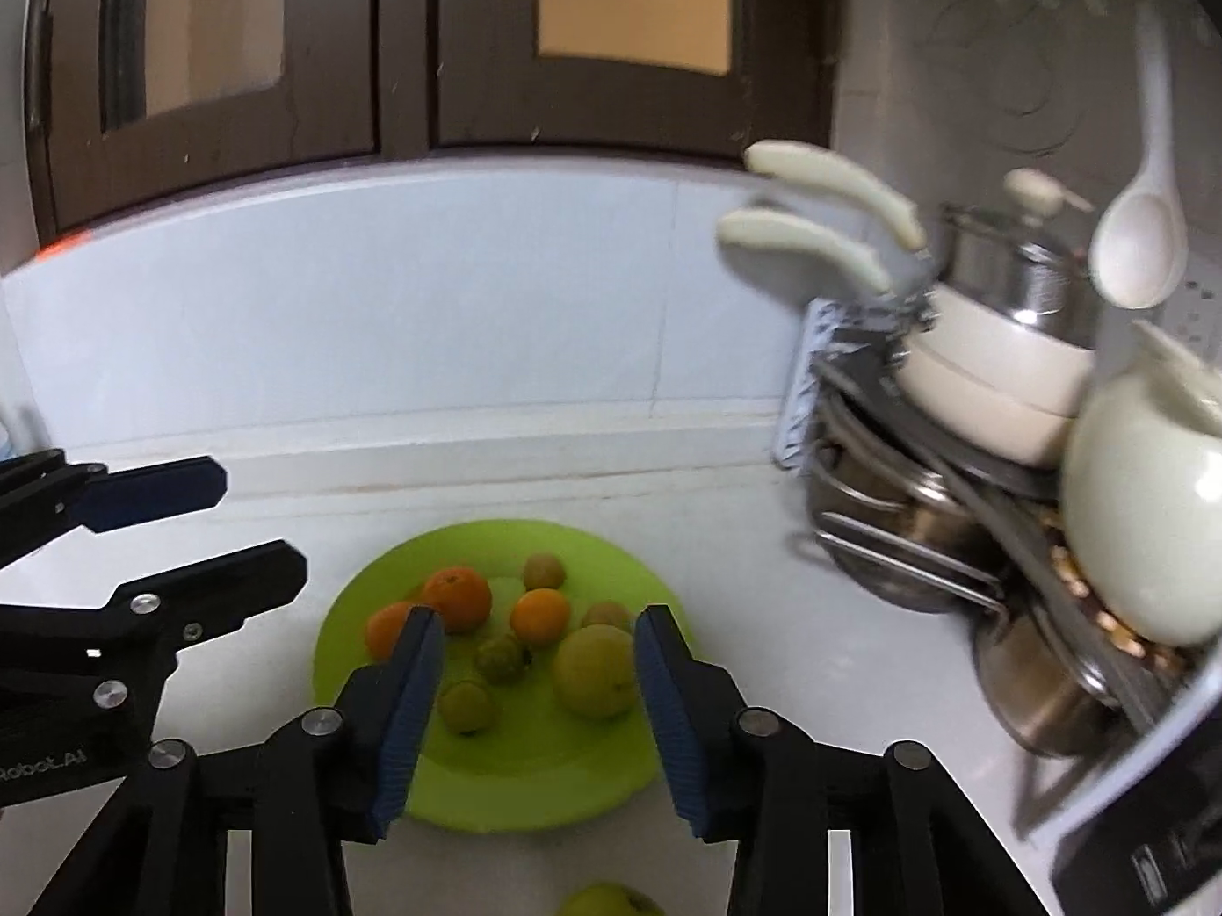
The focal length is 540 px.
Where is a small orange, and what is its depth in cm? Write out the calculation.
Position in the image: (454, 592)
Edges: (437, 572), (482, 624)
Size in the image = sqrt((482 - 437)^2 + (624 - 572)^2) = 69 px
Physical size: about 4.0 cm
Distance = focal length * physical size / size in the image = 540 * 4.0 / 69 = 31.3 cm
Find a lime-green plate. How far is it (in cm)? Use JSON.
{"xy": [547, 767], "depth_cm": 24.1}
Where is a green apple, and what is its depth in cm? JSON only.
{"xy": [591, 672], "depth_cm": 25.1}
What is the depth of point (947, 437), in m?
0.269
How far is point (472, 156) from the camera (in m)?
0.362
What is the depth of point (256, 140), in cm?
32.7
